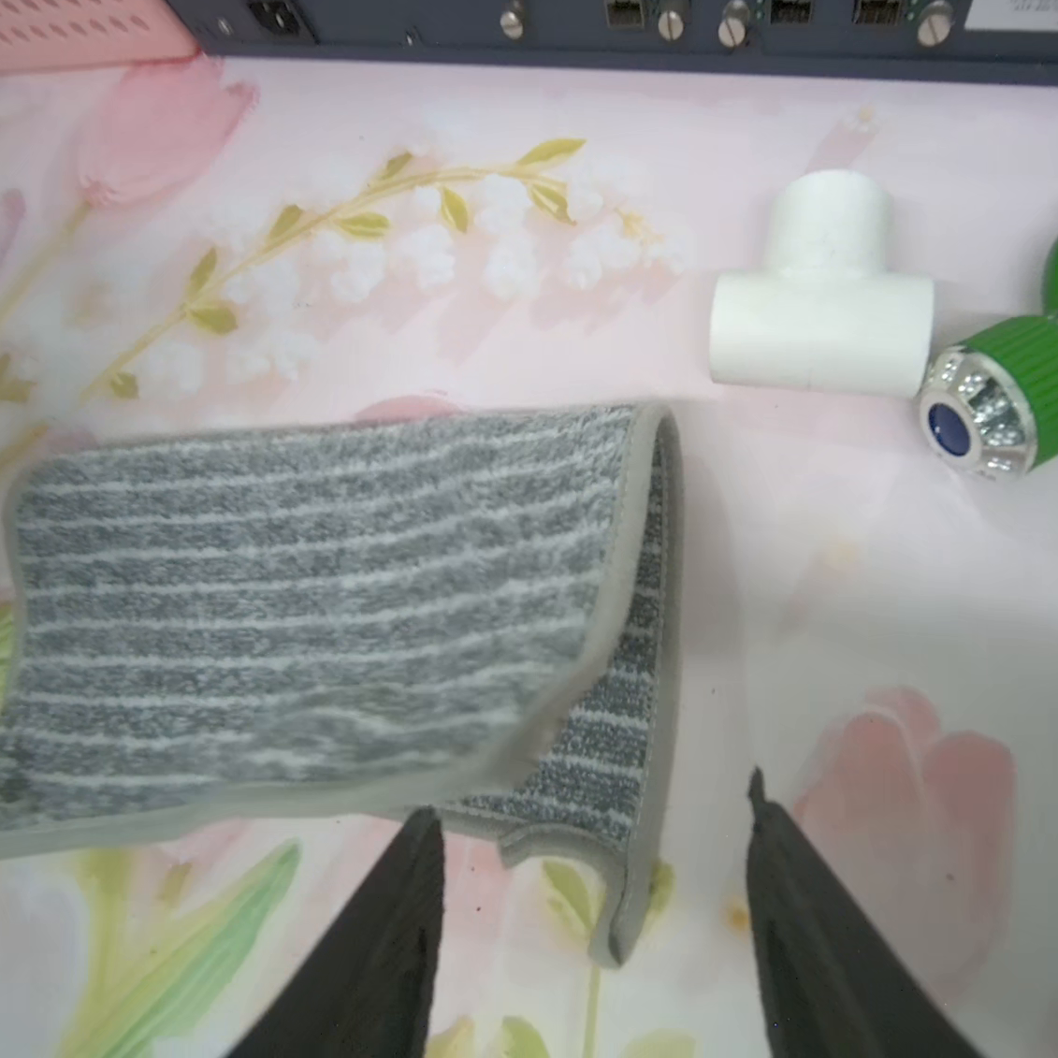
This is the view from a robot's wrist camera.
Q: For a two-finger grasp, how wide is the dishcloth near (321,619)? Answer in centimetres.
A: Around 12.9 centimetres
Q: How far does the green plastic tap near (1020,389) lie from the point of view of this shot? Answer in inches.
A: Around 6.2 inches
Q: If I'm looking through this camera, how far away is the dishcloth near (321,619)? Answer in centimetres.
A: Around 21.7 centimetres
